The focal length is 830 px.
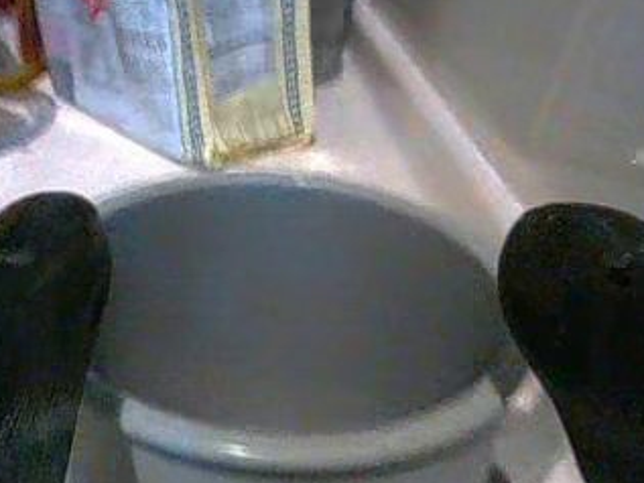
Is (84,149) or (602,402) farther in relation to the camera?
(84,149)

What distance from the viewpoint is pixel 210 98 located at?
1.148 feet

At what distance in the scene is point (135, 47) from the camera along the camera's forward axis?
348 millimetres

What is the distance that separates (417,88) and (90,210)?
1.003ft

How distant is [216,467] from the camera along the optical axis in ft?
0.344

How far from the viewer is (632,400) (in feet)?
0.264

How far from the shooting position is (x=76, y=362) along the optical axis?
3.67 inches

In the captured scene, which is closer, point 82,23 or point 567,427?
point 567,427

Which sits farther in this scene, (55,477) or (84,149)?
(84,149)

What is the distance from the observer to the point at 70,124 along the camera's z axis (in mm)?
400

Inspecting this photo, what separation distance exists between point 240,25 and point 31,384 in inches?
11.46

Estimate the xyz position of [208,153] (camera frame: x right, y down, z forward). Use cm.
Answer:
(-5.1, -4.0, 36.0)

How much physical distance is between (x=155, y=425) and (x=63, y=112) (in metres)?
0.339

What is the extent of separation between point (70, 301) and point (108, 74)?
30.9 centimetres

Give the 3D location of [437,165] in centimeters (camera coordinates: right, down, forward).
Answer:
(4.8, -3.3, 34.6)

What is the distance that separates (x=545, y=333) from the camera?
99 millimetres

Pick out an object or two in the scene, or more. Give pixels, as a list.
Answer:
- grey cup (297, 425)

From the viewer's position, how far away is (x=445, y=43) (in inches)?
14.15
